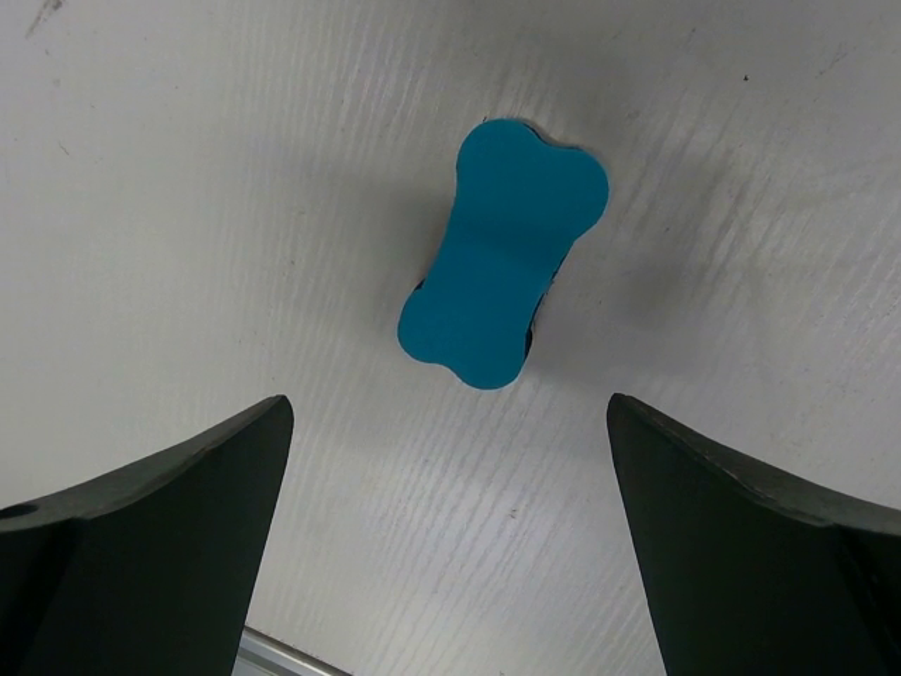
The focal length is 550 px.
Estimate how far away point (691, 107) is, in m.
0.143
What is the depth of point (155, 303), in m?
0.202
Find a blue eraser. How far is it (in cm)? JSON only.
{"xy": [503, 254], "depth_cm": 15.0}
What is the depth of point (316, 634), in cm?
24.7
